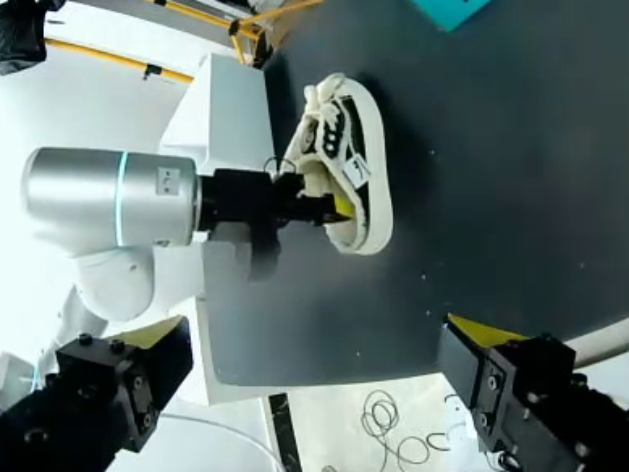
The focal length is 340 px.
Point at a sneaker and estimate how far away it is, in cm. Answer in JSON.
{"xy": [335, 149], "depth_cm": 39.7}
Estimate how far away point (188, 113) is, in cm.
81.0
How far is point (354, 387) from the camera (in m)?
1.342
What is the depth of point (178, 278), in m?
1.626
